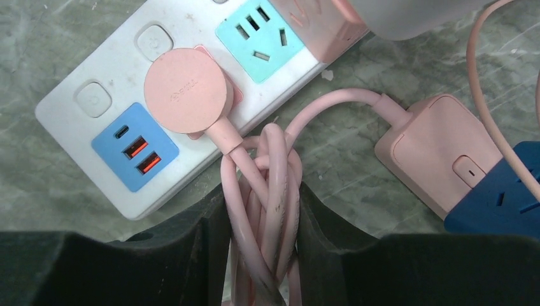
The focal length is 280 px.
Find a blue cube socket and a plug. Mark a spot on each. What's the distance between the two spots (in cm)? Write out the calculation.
Blue cube socket: at (134, 146), depth: about 13.8 cm
Plug: at (439, 153), depth: about 13.7 cm
Difference in the image plane: about 15.3 cm
Depth difference = 13.8 - 13.7 = 0.1 cm
Total distance = sqrt(difference in the image plane^2 + depth difference^2) = sqrt(15.3^2 + 0.1^2) = 15.3 cm
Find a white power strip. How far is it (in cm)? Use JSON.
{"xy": [171, 23], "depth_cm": 13.0}
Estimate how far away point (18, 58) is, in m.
0.166
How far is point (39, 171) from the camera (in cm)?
17.4
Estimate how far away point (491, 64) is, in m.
0.156
